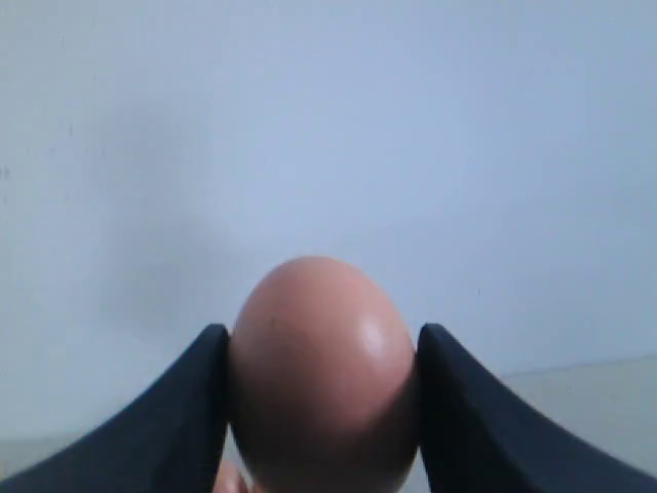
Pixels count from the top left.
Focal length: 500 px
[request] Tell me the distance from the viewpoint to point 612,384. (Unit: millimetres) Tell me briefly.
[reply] From the viewpoint of this photo, point 612,384 is 513 millimetres away.
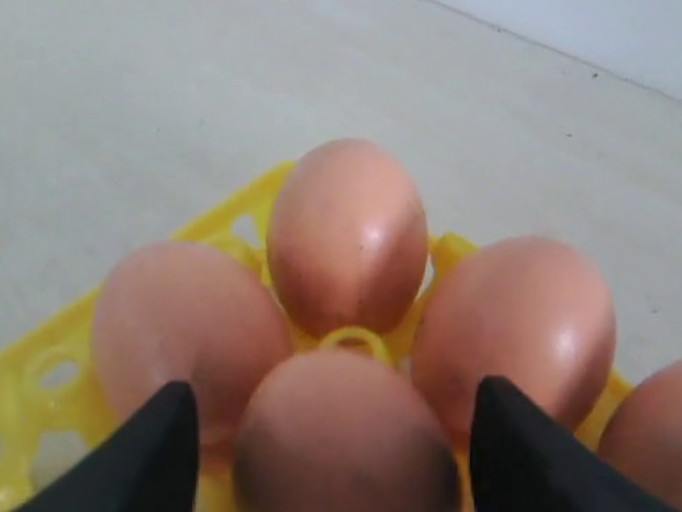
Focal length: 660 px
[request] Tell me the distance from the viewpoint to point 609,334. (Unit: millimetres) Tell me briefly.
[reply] From the viewpoint of this photo, point 609,334 is 137 millimetres away.
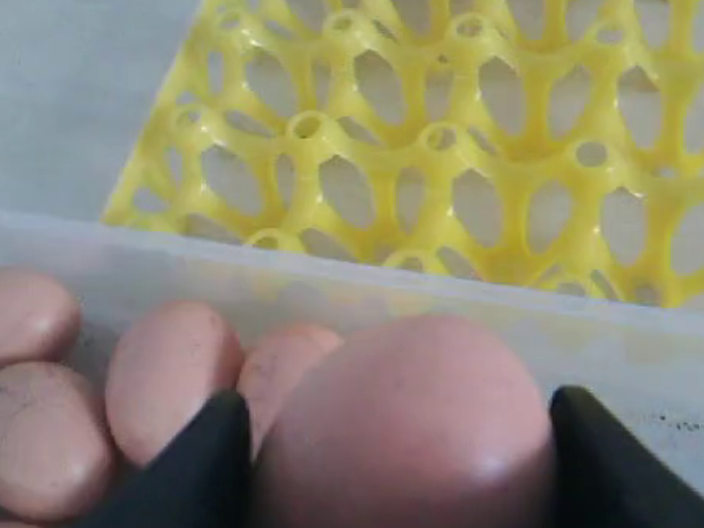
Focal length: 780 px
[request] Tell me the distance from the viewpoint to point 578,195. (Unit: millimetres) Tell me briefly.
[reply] From the viewpoint of this photo, point 578,195 is 250 millimetres away.
